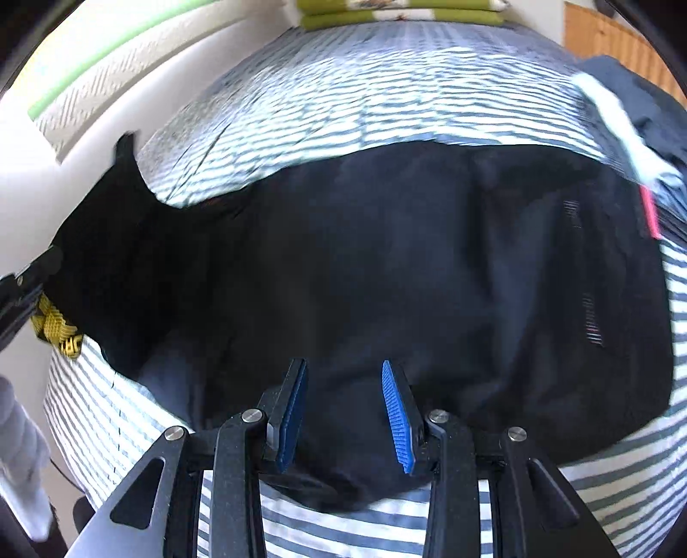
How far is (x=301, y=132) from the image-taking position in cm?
25.7

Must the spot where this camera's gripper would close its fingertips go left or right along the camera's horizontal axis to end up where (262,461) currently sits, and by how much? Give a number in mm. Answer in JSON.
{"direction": "left", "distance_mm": 24}

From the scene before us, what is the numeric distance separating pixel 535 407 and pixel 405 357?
0.086m

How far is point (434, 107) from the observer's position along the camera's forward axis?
0.223 meters

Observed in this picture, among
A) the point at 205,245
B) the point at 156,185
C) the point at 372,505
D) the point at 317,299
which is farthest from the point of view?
the point at 156,185

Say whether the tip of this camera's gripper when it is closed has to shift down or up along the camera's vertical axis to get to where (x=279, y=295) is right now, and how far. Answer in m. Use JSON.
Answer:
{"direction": "up", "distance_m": 0.037}

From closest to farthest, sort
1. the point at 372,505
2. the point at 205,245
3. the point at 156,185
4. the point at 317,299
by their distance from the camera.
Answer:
the point at 372,505 → the point at 317,299 → the point at 205,245 → the point at 156,185

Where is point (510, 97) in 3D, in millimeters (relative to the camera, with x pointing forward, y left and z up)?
(212, -208, 248)

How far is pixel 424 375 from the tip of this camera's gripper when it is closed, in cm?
4.4

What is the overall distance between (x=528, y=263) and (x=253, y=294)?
0.639ft

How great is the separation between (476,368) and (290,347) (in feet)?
0.372

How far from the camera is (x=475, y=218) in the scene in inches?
6.39

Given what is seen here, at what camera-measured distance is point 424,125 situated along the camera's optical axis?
0.704 ft

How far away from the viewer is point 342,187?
198 millimetres

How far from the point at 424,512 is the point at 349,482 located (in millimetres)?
48

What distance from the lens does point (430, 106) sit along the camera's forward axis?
22.6 cm

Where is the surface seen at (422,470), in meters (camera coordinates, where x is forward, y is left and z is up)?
(0.062, -0.022, -0.049)

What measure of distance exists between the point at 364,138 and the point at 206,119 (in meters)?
0.404

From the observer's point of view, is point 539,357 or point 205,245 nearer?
point 539,357

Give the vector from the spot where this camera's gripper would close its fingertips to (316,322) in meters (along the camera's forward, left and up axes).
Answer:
(0.037, 0.018, 0.020)

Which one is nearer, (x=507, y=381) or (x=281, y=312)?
(x=507, y=381)

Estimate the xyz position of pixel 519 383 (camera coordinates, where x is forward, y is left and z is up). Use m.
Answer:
(0.122, -0.100, -0.050)

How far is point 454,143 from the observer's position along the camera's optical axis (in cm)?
19.6

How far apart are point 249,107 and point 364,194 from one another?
34.0 cm

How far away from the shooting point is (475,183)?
16.9 centimetres

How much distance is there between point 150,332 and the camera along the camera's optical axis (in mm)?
199
